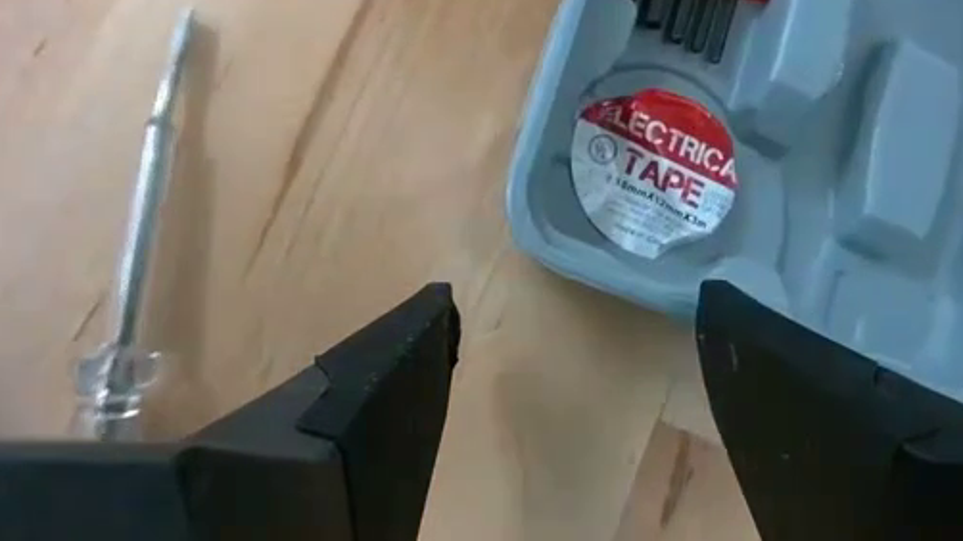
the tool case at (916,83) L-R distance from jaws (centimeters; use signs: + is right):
7.7
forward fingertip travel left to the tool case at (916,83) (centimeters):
3.9
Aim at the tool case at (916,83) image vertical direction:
up
